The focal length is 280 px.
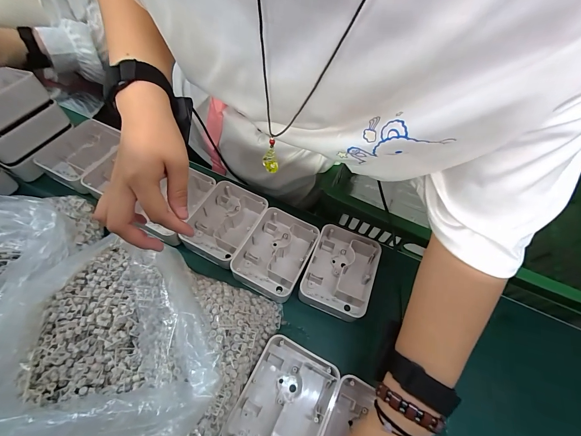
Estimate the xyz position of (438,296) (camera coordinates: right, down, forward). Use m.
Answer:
(0.147, 0.078, 0.278)

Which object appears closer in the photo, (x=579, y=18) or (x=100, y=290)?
(x=579, y=18)

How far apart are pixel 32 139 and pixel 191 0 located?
0.449 metres

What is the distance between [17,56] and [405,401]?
92.3cm

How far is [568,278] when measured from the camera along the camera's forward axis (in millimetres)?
449

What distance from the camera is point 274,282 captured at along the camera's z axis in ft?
1.416

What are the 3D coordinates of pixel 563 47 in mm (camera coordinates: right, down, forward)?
(141, -88, 144)

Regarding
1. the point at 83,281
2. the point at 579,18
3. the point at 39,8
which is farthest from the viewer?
the point at 39,8

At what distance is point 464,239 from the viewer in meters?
0.252

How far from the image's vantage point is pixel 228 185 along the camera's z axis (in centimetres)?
48.9

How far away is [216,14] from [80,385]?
1.272ft

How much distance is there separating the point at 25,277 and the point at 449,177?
46.7 cm

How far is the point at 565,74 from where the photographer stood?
0.149m

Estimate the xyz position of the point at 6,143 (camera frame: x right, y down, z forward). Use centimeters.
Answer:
(-44.3, -11.7, 43.7)

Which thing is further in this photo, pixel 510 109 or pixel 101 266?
pixel 101 266

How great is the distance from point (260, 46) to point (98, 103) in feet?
2.815

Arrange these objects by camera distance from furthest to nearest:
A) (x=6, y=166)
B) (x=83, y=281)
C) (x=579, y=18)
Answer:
(x=6, y=166), (x=83, y=281), (x=579, y=18)

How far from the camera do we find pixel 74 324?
32.9 cm

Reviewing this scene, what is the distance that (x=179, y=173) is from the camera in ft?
0.844

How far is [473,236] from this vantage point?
0.245m

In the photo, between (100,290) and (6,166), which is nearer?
(100,290)

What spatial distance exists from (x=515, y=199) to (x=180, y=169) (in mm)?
278

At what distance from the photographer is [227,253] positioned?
1.490ft
